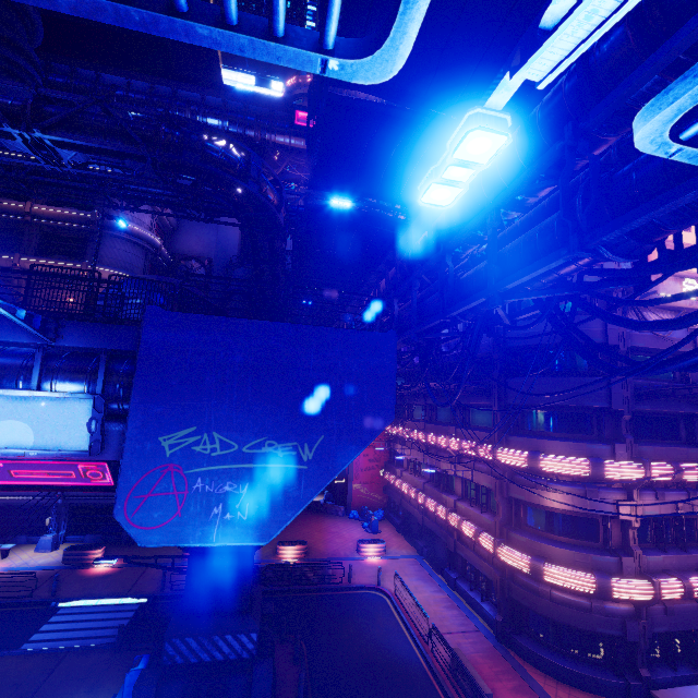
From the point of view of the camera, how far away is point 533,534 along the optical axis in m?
16.9

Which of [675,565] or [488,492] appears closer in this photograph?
[675,565]

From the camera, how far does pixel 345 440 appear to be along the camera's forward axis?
33.5 feet

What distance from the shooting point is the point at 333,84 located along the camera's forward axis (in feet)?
28.5

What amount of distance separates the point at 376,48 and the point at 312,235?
1604 cm

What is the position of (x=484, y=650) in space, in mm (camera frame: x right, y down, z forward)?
(6480, 14392, 16656)

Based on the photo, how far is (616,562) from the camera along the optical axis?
49.0 feet

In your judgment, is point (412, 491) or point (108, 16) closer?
point (108, 16)

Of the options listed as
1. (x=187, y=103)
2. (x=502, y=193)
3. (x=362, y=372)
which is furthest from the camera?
(x=187, y=103)

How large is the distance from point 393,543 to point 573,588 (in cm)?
1660

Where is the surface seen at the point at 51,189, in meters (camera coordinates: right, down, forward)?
(-18.99, -10.21, 22.30)

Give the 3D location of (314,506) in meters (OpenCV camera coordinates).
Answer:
(-3.65, 16.74, 37.06)

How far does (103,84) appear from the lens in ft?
130

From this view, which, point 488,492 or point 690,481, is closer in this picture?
point 690,481

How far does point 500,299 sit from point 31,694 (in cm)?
2121

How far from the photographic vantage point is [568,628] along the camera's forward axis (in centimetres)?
1562

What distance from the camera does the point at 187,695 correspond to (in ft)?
34.4

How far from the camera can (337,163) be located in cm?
1155

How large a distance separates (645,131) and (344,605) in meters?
24.3

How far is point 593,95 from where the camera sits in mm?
6258

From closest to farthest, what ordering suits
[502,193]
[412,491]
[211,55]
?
[502,193]
[412,491]
[211,55]

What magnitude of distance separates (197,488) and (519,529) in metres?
16.0

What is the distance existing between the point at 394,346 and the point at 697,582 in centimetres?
1701
